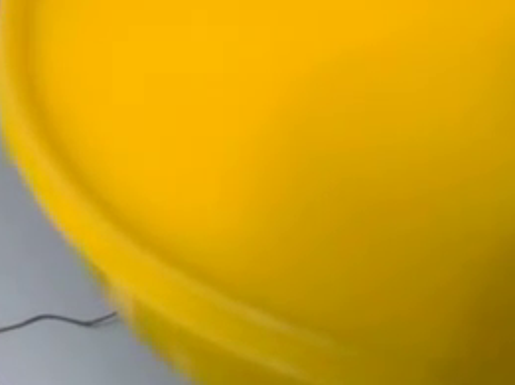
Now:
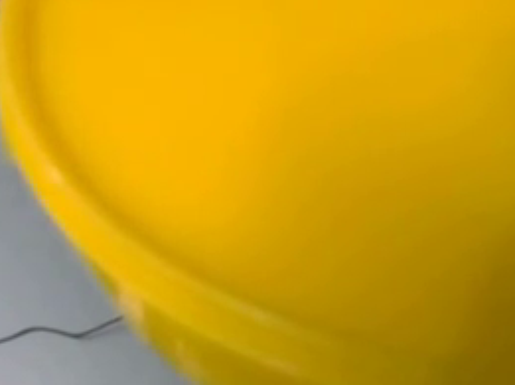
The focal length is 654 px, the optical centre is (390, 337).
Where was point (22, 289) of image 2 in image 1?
[34, 276]
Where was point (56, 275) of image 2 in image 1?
[67, 263]
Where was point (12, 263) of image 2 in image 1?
[24, 251]
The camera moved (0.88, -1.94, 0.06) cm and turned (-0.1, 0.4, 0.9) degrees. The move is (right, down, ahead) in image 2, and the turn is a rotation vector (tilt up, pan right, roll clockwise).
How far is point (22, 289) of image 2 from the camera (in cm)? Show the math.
Same point in image 1: (34, 276)
Lens distortion: small
With the camera's turn undone = (34, 276) rotated by (0.1, -0.4, -0.9) degrees = (27, 280)
Disparity in y = 280 - 289 = -9 px, too small to triangulate
Estimated depth ~ 150.4 cm
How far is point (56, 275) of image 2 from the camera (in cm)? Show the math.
Same point in image 1: (67, 263)
Lens distortion: small
With the camera's turn undone = (67, 263) rotated by (0.1, -0.4, -0.9) degrees = (60, 267)
Disparity in y = 267 - 275 = -8 px, too small to triangulate
Estimated depth ~ 150.3 cm
